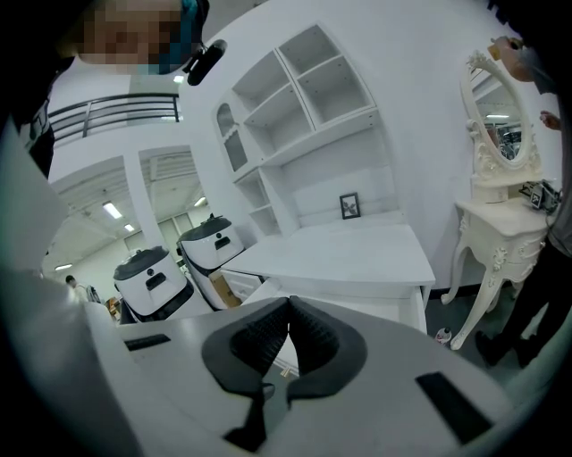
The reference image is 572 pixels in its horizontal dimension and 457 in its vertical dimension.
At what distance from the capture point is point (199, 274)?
115.9 cm

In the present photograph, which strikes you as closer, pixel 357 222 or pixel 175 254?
pixel 357 222

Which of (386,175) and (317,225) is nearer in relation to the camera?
(386,175)

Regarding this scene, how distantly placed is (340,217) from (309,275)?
0.590m

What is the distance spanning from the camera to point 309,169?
91.8 cm

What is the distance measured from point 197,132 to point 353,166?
204.9 cm

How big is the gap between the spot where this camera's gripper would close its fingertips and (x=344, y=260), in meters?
0.431

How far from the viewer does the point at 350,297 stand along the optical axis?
45.4 cm

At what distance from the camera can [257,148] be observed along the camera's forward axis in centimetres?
83.5

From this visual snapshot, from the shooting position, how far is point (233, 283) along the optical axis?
0.793m

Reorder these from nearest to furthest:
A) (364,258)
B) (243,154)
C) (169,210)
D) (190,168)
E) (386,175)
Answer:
(364,258) → (386,175) → (243,154) → (190,168) → (169,210)

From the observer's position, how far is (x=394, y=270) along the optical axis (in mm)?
326

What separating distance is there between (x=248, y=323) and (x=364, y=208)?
92.2cm

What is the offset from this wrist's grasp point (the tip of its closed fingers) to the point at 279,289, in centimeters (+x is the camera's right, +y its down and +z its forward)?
(-4.5, 24.6, 54.1)

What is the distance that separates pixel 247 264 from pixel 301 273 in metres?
0.382

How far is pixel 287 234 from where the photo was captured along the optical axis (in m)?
0.976

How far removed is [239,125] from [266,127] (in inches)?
9.44

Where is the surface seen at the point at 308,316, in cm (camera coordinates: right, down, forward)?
(1.3, 5.9, 8.3)

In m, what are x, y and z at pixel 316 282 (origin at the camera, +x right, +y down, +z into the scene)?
(0.091, 0.175, 0.431)

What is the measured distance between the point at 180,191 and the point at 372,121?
16.682 ft

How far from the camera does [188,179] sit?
3.119 m

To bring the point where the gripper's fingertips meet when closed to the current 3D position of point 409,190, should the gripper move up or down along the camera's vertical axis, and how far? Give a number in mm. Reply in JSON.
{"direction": "up", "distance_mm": 225}

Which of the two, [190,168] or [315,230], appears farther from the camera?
[190,168]

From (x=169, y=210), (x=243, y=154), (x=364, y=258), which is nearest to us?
(x=364, y=258)

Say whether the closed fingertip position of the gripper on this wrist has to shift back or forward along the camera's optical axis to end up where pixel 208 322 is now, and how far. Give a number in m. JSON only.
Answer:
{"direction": "back", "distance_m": 0.042}

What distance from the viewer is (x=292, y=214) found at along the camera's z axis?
1.051m

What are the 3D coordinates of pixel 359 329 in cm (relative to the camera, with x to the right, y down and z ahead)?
(3.9, 5.5, 6.0)
